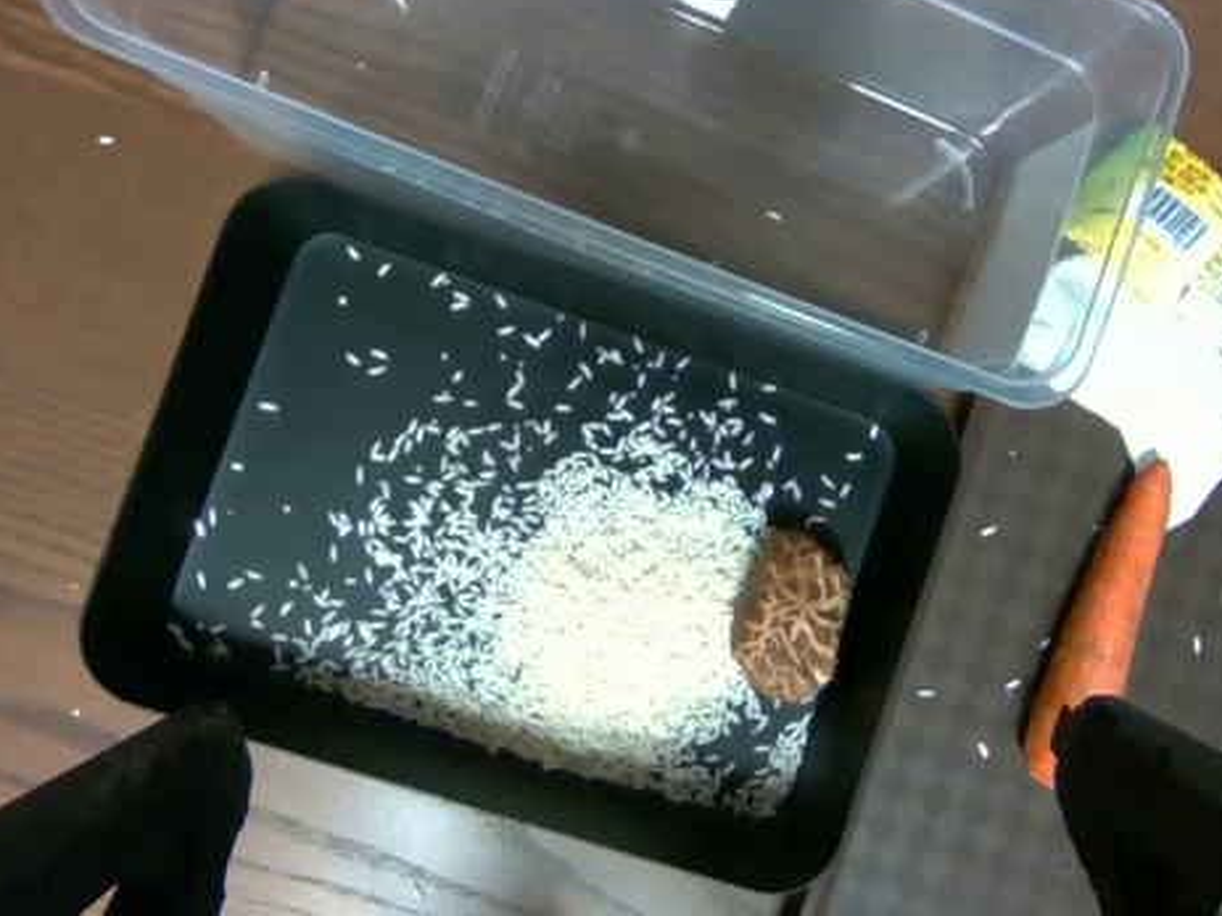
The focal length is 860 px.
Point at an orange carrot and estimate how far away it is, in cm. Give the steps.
Pixel: (1099, 637)
Edges: (1045, 784), (1166, 469)
Size in the image = √((1166 − 1045)² + (784 − 469)²) = 337 px
Physical size ≈ 13.5 cm
Distance = focal length × physical size ÷ size in the image = 860 × 13.5 ÷ 337 = 34.5 cm
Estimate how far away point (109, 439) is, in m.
0.32
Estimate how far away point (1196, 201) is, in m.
0.33
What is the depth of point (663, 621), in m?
0.33
